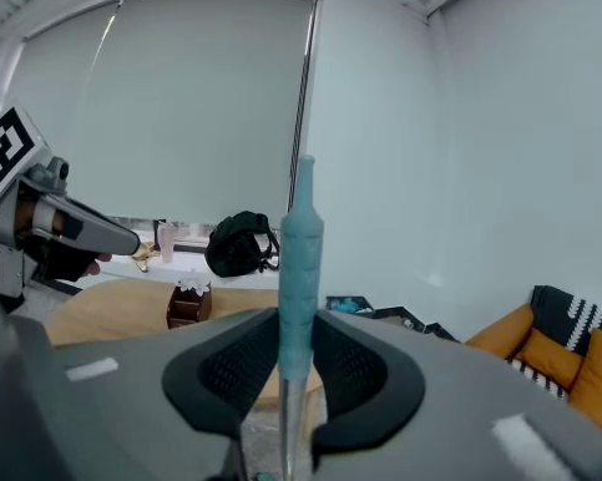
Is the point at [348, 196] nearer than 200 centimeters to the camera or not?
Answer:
Yep.
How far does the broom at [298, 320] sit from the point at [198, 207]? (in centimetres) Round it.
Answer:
124
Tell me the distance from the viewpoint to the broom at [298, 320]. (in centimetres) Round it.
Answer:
11
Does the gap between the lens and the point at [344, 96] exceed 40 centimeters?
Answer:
Yep.
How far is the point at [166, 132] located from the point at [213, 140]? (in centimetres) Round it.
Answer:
33
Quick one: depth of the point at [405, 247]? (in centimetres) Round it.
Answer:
125
